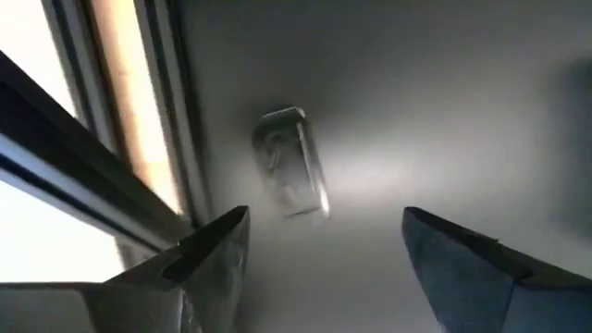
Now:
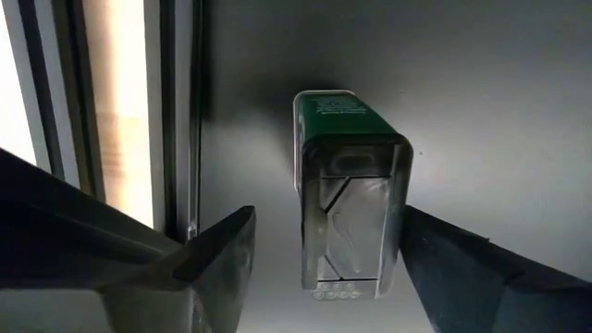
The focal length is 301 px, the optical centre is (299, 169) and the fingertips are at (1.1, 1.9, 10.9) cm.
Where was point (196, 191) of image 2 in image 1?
[208, 201]
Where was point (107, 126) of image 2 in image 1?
[142, 173]
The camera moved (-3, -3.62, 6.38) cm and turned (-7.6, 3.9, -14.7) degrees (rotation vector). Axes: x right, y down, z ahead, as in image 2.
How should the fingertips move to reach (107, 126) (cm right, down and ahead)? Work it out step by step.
Same point in image 1: (142, 173)
Lens distortion: small
With the camera's turn undone = (142, 173) rotated by (7.6, -3.9, 14.7) degrees = (122, 88)
Parallax in y = 88 - 126 = -38 px
Pixels from centre = 88 - 169 = -81 px
Depth = (focal length * move down - pixels from centre * move ahead) / parallax = (301 * (-3.62) - (-81) * 6.38) / (-38) = (-1089.62 - (-516.78)) / (-38) = -572.84 / (-38) = 15.1 cm
Right of the camera = (x - centre x) * depth / focal length = (107 - 299) * 15.1 / 301 = -9.6 cm
Down from the camera = (y - centre y) * depth / focal length = (126 - 169) * 15.1 / 301 = -2.2 cm
From the fingertips = (right, down, depth) - fingertips = (-9.6, -2.2, 15.1) - (1.1, 1.9, 10.9) = (-10.7, -4.1, 4.2) cm
Between the fingers? no
